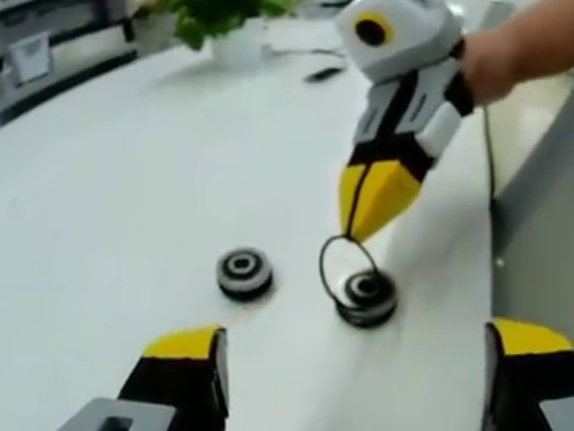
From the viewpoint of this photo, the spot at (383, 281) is 0.22 m away.
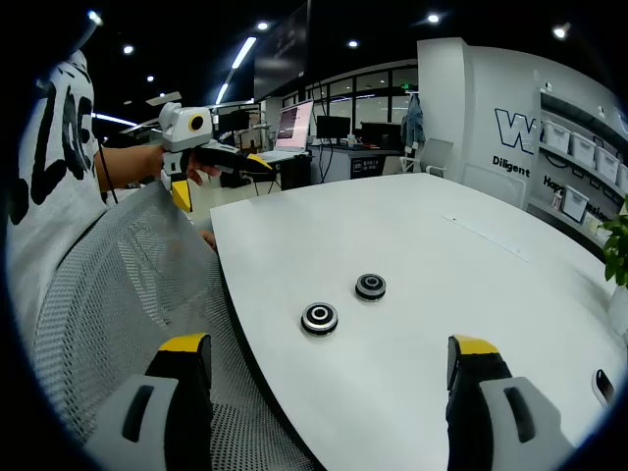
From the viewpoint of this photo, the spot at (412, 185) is 0.83 m away.
